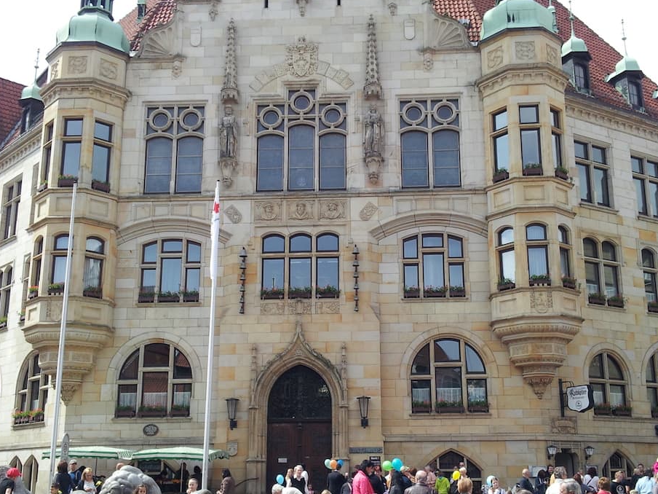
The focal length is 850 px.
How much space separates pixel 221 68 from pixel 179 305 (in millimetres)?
8943

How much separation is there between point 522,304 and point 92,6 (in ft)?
64.5

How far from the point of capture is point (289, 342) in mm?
28220

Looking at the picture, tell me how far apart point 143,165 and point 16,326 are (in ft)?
26.4

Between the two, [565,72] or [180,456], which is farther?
[565,72]

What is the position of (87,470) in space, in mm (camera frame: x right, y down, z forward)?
(-5791, 5354, 20309)

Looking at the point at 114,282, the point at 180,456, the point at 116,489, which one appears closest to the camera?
the point at 116,489

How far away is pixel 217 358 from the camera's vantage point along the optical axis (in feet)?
93.7

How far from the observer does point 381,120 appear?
30.1m

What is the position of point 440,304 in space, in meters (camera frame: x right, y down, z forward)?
(3.81, 1.95, 28.90)

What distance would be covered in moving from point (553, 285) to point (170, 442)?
44.6ft

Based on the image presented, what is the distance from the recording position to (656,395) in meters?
30.6

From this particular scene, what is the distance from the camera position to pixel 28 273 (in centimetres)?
3233

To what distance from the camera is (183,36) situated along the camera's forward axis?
32118mm

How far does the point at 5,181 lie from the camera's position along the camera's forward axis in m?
36.2

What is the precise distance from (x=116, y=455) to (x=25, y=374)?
782 centimetres

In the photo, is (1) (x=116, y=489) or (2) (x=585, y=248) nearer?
(1) (x=116, y=489)

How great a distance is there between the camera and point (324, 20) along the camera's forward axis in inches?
1255

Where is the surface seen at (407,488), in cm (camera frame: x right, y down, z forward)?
(149, 460, 1608)

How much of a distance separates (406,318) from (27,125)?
19458 mm

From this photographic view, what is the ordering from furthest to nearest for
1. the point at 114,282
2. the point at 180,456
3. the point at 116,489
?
the point at 114,282 → the point at 180,456 → the point at 116,489

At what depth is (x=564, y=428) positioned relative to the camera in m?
27.7
